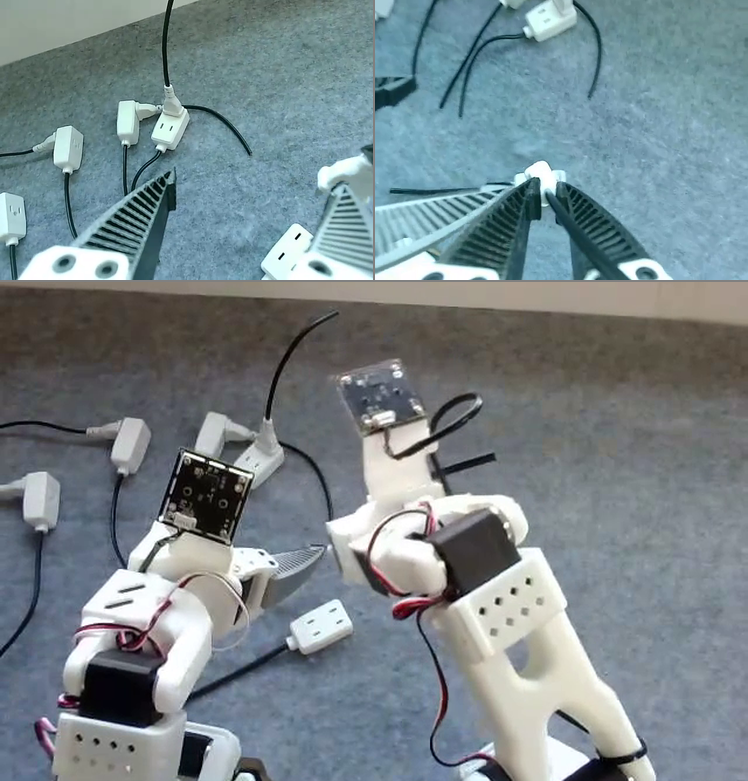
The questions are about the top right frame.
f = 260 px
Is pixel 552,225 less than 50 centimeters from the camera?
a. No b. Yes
b. Yes
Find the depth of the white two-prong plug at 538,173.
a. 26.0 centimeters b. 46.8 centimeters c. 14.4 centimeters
c. 14.4 centimeters
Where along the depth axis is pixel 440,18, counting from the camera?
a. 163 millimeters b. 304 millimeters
b. 304 millimeters
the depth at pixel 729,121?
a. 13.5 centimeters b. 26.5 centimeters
b. 26.5 centimeters
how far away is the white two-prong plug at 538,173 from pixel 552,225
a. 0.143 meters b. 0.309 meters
a. 0.143 meters
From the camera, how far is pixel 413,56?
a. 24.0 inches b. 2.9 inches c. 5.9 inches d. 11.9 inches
d. 11.9 inches
